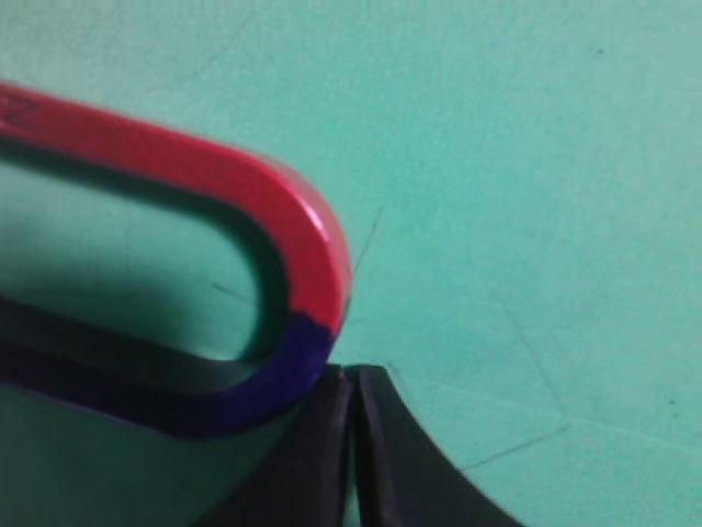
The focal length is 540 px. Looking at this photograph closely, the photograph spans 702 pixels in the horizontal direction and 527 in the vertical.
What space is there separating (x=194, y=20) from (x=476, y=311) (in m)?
0.085

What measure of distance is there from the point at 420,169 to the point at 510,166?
0.059 ft

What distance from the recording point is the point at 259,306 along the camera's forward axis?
119mm

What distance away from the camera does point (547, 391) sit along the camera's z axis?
0.115m

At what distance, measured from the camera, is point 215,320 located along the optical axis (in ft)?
0.397

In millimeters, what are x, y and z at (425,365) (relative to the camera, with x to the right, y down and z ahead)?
(16, 26, 117)

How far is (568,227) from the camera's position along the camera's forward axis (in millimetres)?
110

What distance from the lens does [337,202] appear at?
0.115 metres

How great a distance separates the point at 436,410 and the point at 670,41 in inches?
3.44

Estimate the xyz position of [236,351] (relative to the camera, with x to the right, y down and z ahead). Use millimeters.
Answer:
(-26, 24, 121)

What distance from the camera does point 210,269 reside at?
11.9cm

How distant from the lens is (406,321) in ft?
0.383

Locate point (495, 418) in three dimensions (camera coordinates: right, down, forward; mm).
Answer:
(31, 38, 117)

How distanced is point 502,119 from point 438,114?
1.3cm

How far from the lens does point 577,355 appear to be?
113mm

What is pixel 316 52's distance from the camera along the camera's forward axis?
0.365ft

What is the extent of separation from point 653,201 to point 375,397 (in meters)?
0.067

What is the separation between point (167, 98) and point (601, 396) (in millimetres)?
112
